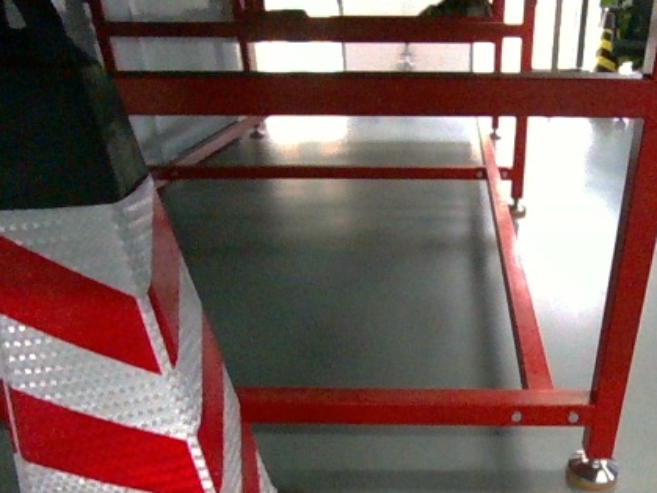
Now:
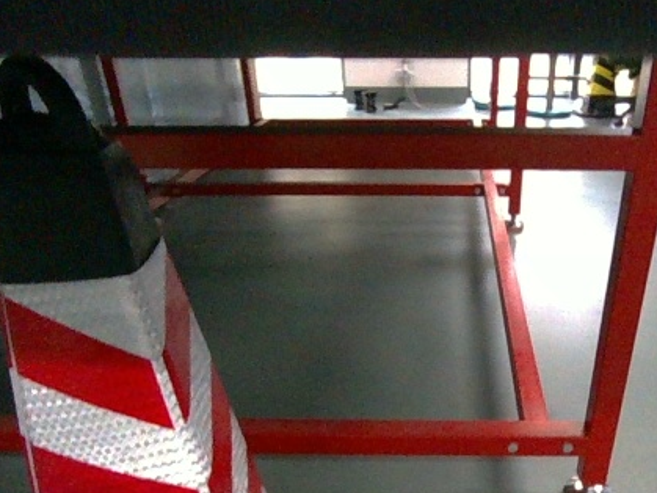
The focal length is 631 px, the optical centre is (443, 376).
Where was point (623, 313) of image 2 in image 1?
[631, 274]
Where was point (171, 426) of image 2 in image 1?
[158, 370]
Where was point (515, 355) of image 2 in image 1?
[518, 328]
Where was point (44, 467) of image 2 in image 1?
[24, 412]
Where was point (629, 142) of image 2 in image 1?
[639, 85]
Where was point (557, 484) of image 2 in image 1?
[562, 457]
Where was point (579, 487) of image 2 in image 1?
[584, 460]
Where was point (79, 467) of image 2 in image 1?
[60, 413]
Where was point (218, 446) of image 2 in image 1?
[208, 398]
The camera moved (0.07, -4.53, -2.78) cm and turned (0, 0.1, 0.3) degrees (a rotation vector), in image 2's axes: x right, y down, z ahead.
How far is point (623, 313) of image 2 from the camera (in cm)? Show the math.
Match in image 1: (631, 274)
Lens distortion: small
Corrected for the turn = (631, 274) rotated by (0, -0.1, -0.3) degrees = (629, 273)
Parallax in y = 273 − 313 = -40 px
Pixels from centre = 273 − 376 = -103 px
Depth = (focal length × move down − pixels from centre × move ahead) / parallax = (631 × (-4.53) − (-103) × (-2.78)) / (-40) = (-2858.43 − 286.34) / (-40) = -3144.77 / (-40) = 78.6 cm
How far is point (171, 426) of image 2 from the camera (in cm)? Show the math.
Match in image 1: (158, 370)
Lens distortion: small
Corrected for the turn = (158, 370) rotated by (0, -0.1, -0.3) degrees = (157, 371)
Parallax in y = 371 − 426 = -55 px
Pixels from centre = 371 − 376 = -5 px
Depth = (focal length × move down − pixels from centre × move ahead) / parallax = (631 × (-4.53) − (-5) × (-2.78)) / (-55) = (-2858.43 − 13.9) / (-55) = -2872.33 / (-55) = 52.2 cm
